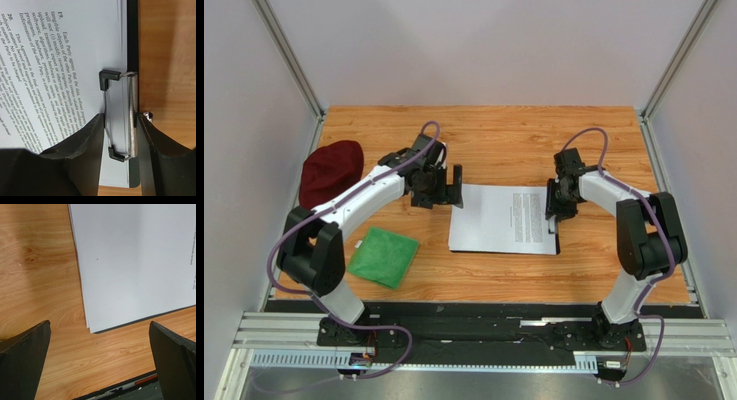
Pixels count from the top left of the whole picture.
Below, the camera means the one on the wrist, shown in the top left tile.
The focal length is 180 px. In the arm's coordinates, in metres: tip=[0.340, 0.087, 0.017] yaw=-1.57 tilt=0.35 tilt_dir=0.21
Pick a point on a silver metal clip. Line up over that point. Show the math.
Silver metal clip: at (132, 114)
Going straight down, the gripper lands at: (119, 115)
Error right in the image: about 0.010 m
Error up in the image: about 0.002 m
Image right, in the arm's axes = (cos(yaw), sin(yaw)) = (cos(-1.57), sin(-1.57)) = (0.001, -1.000)
Image up, in the arm's axes = (-sin(yaw), cos(yaw)) = (1.000, 0.001)
Move = error right * image right + error up * image up = 0.010 * (0.001, -1.000) + 0.002 * (1.000, 0.001) = (0.002, -0.010) m
Target = tip + move = (0.340, 0.087) + (0.002, -0.010) = (0.342, 0.077) m
Length of the move = sqrt(0.002^2 + (-0.010)^2) = 0.010 m
Already lined up (within 0.02 m)? 0.010 < 0.02, so yes
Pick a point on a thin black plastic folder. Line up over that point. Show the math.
Thin black plastic folder: at (133, 41)
Going straight down, the gripper lands at: (119, 115)
Error right in the image: about 0.010 m
Error up in the image: about 0.063 m
Image right, in the arm's axes = (cos(yaw), sin(yaw)) = (cos(-1.57), sin(-1.57)) = (0.001, -1.000)
Image up, in the arm's axes = (-sin(yaw), cos(yaw)) = (1.000, 0.001)
Move = error right * image right + error up * image up = 0.010 * (0.001, -1.000) + 0.063 * (1.000, 0.001) = (0.063, -0.010) m
Target = tip + move = (0.340, 0.087) + (0.063, -0.010) = (0.403, 0.077) m
Length of the move = sqrt(0.063^2 + (-0.010)^2) = 0.064 m
Already lined up (within 0.02 m)? 0.064 >= 0.02, so no
